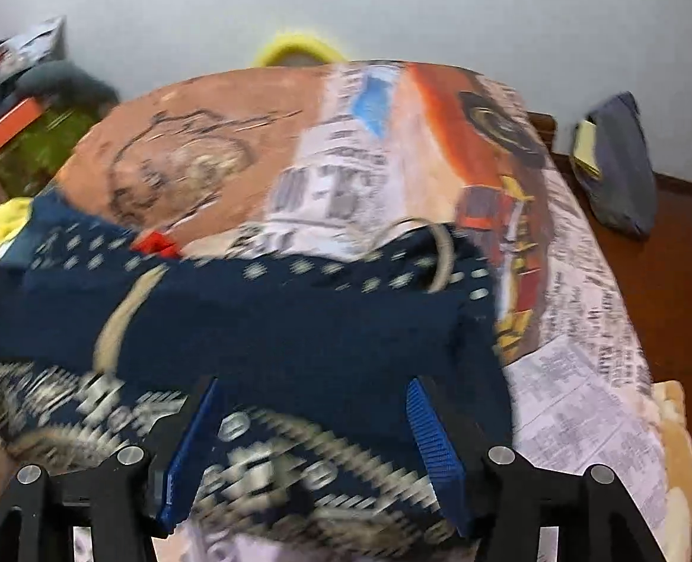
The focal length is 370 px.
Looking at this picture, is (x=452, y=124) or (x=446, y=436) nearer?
(x=446, y=436)

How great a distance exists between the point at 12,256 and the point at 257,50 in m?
1.150

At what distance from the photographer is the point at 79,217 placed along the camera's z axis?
0.348 meters

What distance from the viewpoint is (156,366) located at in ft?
0.615

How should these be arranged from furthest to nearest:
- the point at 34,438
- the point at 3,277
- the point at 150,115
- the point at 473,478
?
1. the point at 150,115
2. the point at 3,277
3. the point at 34,438
4. the point at 473,478

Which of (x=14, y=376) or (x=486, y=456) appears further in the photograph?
(x=14, y=376)

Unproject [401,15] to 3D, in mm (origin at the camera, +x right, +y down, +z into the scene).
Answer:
(205, -870, 963)

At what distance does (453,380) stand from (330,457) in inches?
2.98

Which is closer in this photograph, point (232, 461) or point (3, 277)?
point (232, 461)

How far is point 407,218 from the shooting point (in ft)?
1.221

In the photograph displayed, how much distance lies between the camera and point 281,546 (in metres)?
0.167

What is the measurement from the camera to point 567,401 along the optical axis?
0.212 metres

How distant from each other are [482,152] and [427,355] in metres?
0.340

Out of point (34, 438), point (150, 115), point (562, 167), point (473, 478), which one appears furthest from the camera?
point (562, 167)

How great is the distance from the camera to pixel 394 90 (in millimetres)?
453

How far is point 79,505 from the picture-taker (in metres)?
0.051

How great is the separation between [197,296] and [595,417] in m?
0.283

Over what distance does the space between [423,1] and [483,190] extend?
0.954 meters

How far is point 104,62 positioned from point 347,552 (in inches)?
71.39

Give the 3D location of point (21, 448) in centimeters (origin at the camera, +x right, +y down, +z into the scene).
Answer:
(-24.0, 12.5, 17.0)

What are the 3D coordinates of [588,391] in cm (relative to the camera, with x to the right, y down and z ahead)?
(18.0, 7.8, 21.7)

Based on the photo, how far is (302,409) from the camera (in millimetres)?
178

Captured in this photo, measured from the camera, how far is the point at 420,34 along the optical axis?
1006mm
